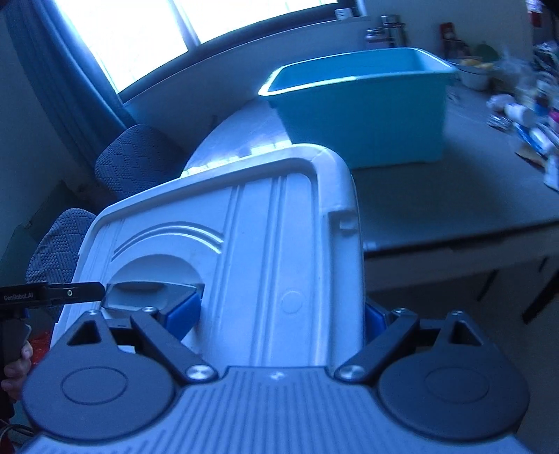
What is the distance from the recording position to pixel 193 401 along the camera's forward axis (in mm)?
43

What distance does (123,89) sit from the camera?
1055mm

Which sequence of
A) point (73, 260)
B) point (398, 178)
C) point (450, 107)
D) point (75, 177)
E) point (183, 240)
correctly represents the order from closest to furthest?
point (183, 240) → point (398, 178) → point (450, 107) → point (73, 260) → point (75, 177)

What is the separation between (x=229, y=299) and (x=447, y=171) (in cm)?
40.6

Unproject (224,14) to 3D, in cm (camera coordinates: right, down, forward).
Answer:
(-21.8, -96.2, 81.5)

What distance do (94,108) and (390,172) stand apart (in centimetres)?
120.9

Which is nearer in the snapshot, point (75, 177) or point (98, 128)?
point (98, 128)

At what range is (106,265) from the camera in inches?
7.67

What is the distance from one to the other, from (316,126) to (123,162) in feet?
2.72

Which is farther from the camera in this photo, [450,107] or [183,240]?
[450,107]

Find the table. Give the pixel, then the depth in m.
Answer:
[436,203], 0.323 m

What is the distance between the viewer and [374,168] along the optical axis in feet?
1.37

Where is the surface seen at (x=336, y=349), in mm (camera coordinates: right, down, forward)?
(25, 46, 95)

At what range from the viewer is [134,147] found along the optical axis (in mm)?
918

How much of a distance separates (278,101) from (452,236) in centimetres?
30.3

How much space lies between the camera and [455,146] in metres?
0.39

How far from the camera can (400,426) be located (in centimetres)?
3.5

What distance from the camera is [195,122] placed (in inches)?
42.37

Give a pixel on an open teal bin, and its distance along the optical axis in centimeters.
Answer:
[363, 115], 33.5 centimeters
